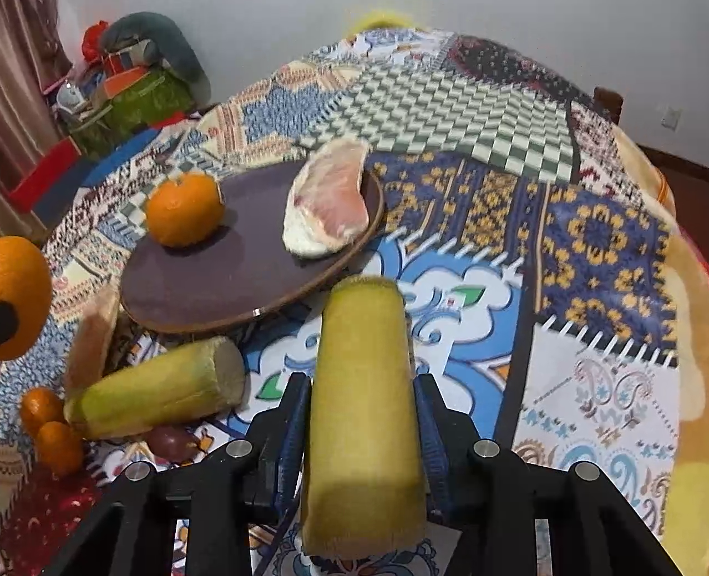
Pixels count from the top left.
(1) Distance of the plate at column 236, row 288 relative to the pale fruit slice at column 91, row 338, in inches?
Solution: Best guess: 4.3 in.
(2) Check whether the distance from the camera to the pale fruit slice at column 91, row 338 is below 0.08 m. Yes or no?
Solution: no
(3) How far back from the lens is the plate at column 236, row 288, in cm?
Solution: It's 19.8 cm away.
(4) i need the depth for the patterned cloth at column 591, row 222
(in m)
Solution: Depth: 0.185 m.
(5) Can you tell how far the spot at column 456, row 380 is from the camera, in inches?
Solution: 5.4 in.
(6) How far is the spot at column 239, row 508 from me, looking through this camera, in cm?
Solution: About 6.0 cm from the camera.
